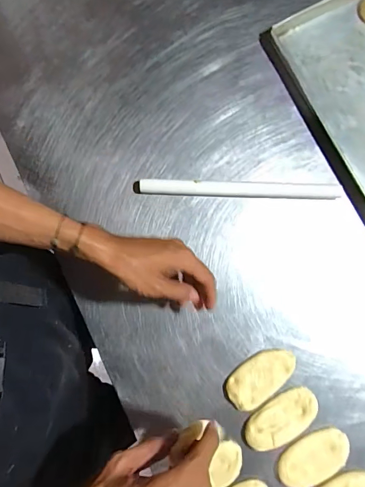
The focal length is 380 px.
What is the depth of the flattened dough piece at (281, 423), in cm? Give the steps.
Endpoints: (248, 445), (314, 395)
Real size: about 11.3 cm
Size in pixels = sqrt((314 - 248)^2 + (445 - 395)^2) = 83 px
Distance = focal length * real size / size in pixels = 380 * 11.3 / 83 = 51.7 cm
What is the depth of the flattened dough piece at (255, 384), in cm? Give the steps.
Endpoints: (230, 403), (291, 351)
Real size: about 11.0 cm
Size in pixels = sqrt((291 - 230)^2 + (403 - 351)^2) = 80 px
Distance = focal length * real size / size in pixels = 380 * 11.0 / 80 = 52.2 cm
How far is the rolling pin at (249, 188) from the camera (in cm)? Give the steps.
Endpoints: (133, 186), (342, 193)
Real size: about 31.7 cm
Size in pixels = sqrt((342 - 133)^2 + (193 - 186)^2) = 209 px
Distance = focal length * real size / size in pixels = 380 * 31.7 / 209 = 57.6 cm
